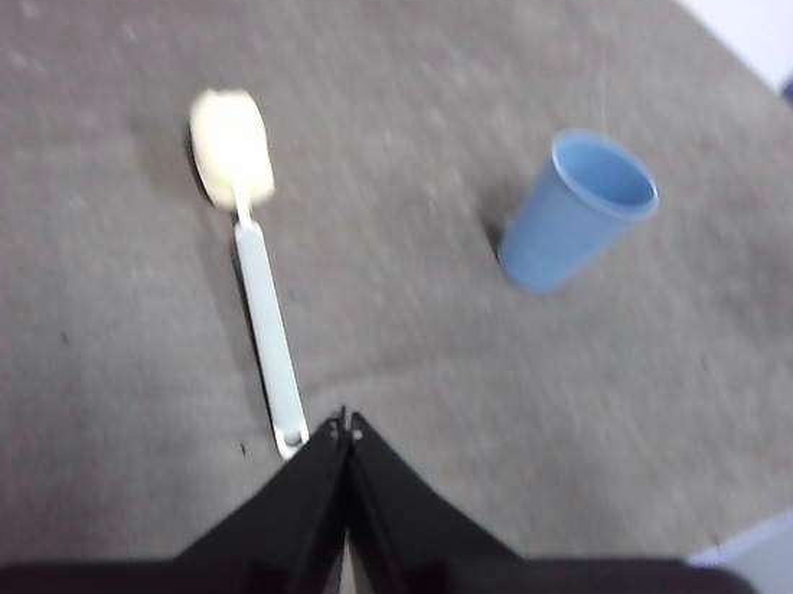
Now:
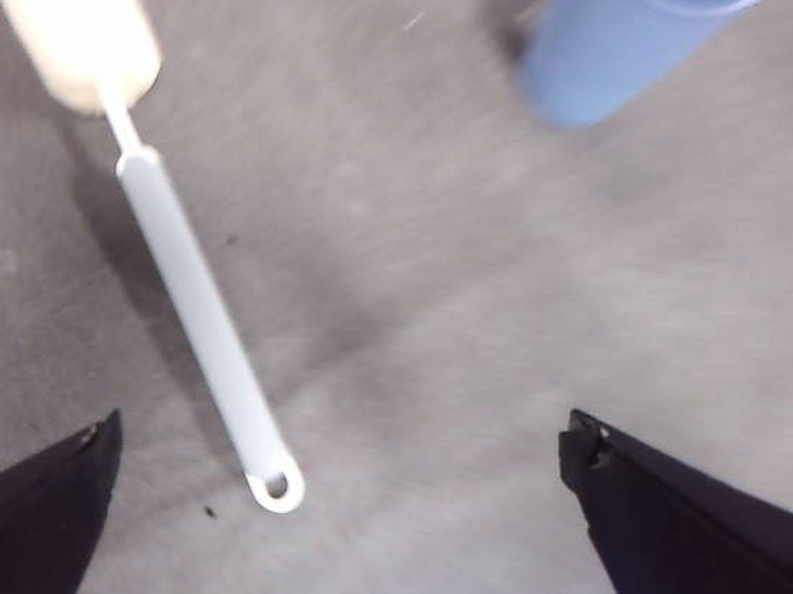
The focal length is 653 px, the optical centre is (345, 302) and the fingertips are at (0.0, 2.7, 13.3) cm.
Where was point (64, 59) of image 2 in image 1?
[218, 167]
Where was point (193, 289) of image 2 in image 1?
[267, 310]
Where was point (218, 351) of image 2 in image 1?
[274, 350]
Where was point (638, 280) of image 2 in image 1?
[560, 386]
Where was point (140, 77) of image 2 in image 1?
[260, 187]
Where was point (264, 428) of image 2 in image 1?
[293, 403]
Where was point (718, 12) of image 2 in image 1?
[627, 217]
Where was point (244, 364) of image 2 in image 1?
[289, 362]
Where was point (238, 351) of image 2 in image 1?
[287, 353]
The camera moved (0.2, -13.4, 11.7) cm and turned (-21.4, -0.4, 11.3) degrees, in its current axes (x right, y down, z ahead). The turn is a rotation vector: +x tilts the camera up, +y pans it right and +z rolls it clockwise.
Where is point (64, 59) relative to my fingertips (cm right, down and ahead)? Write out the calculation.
Same point in image 1: (218, 167)
Lens distortion: small
With the camera's turn undone = (218, 167) rotated by (21.4, 0.4, -11.3) degrees = (149, -87)
Disparity in y = -87 − 59 = -146 px
Pixels from centre = -87 − 302 = -389 px
Depth = (focal length × move down − pixels from centre × move ahead) / disparity = (653 × (-13.4) − (-389) × 11.7) / (-146) = (-8750.2 − (-4551.3)) / (-146) = -4198.9 / (-146) = 28.8 cm
Right of the camera = (x − centre x) × depth / focal length = (64 − 345) × 28.8 / 653 = -12.4 cm
Down from the camera = (y − centre y) × depth / focal length = (59 − 302) × 28.8 / 653 = -10.7 cm
From the fingertips = (right, down, depth) − fingertips = (-12.4, -10.7, 28.8) − (0.0, 2.7, 13.3) = (-12.4, -13.4, 15.5) cm
Between the fingers? no
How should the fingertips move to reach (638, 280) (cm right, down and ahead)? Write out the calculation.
Same point in image 1: (560, 386)
Lens distortion: small
With the camera's turn undone = (560, 386) rotated by (21.4, 0.4, -11.3) degrees = (561, 93)
Disparity in y = 93 − 280 = -187 px
Pixels from centre = 93 − 302 = -209 px
Depth = (focal length × move down − pixels from centre × move ahead) / disparity = (653 × (-13.4) − (-209) × 11.7) / (-187) = (-8750.2 − (-2445.3)) / (-187) = -6304.9 / (-187) = 33.7 cm
Right of the camera = (x − centre x) × depth / focal length = (638 − 345) × 33.7 / 653 = 15.1 cm
Down from the camera = (y − centre y) × depth / focal length = (280 − 302) × 33.7 / 653 = -1.1 cm
From the fingertips = (right, down, depth) − fingertips = (15.1, -1.1, 33.7) − (0.0, 2.7, 13.3) = (15.1, -3.8, 20.4) cm
Between the fingers? no
